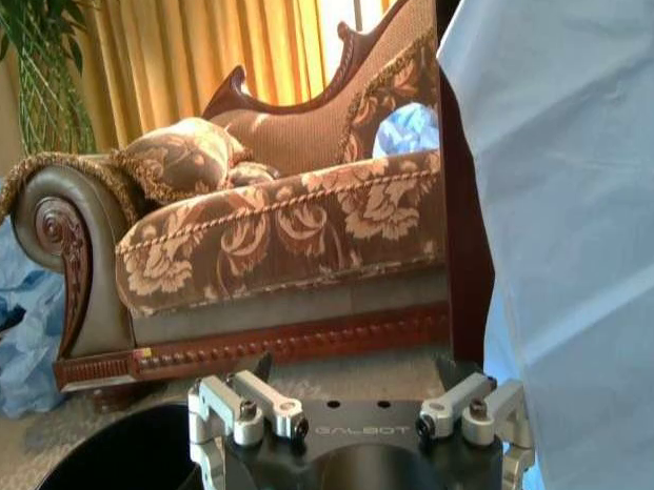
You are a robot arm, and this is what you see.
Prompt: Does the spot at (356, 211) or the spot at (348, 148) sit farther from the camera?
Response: the spot at (348, 148)

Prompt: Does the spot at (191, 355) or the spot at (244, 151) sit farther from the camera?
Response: the spot at (244, 151)

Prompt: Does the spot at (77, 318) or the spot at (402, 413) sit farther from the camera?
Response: the spot at (77, 318)

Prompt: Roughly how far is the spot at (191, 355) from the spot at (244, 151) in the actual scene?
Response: 33.7 in

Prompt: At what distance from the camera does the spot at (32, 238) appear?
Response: 39.3 in

